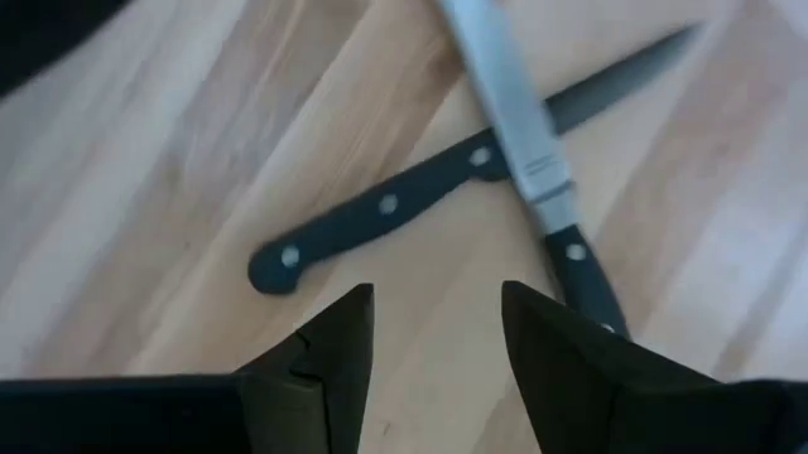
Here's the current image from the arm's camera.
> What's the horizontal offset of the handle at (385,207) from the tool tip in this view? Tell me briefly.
Best guess: 2 cm to the left.
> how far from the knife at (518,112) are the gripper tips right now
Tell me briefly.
That's about 10 cm.
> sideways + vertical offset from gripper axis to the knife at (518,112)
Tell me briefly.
You'd move 4 cm to the right and 4 cm up.
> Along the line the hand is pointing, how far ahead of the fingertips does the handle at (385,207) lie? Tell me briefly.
6 cm from the fingertips.
